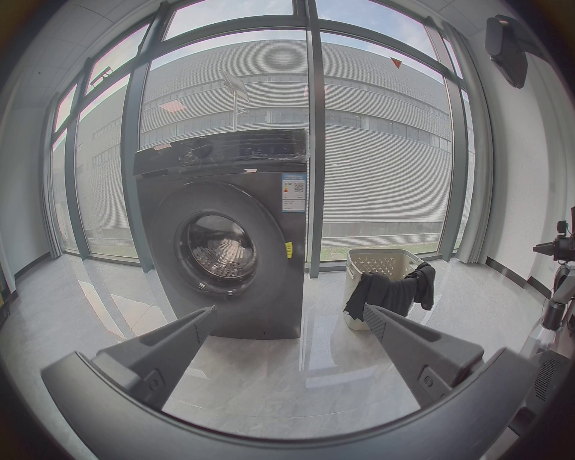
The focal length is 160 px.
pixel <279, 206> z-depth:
43.6 centimeters
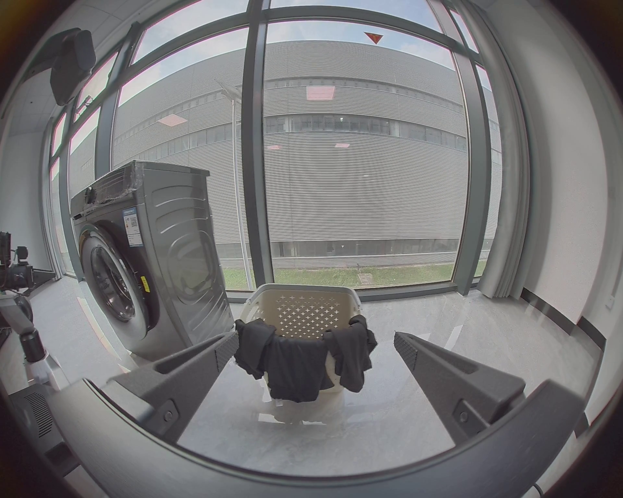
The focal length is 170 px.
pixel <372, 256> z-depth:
106.8 centimeters
